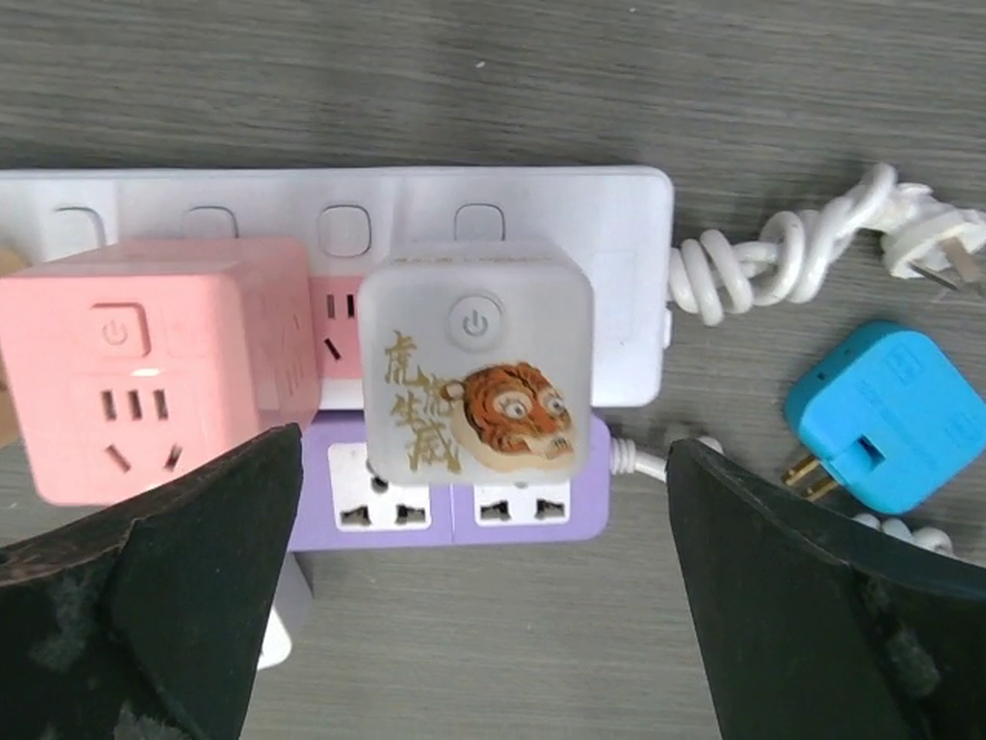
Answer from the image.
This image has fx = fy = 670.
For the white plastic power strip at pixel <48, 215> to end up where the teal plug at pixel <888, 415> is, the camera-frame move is 283mm right, 64mm down and 42mm forward.
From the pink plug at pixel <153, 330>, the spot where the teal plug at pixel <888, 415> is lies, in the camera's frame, 225mm right, 26mm down and 90mm forward.
